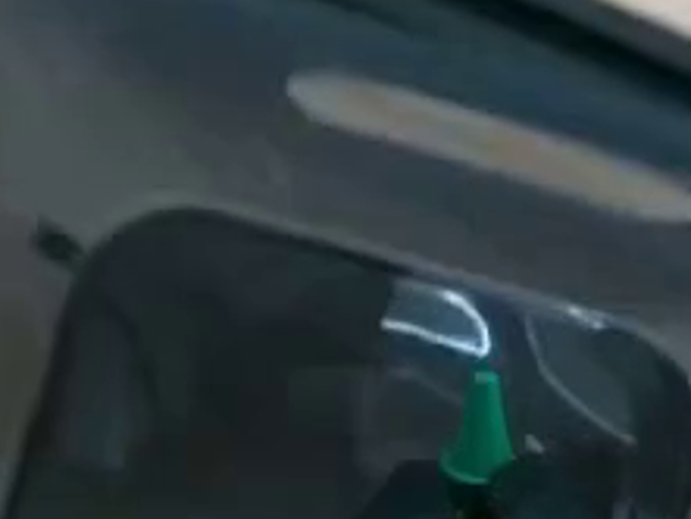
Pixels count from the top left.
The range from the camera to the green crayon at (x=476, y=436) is 11 cm.
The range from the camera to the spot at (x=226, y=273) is 19 cm.
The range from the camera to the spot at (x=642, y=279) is 17 cm.
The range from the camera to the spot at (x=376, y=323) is 19 cm.
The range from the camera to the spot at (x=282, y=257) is 19 cm.
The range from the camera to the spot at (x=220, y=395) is 18 cm.
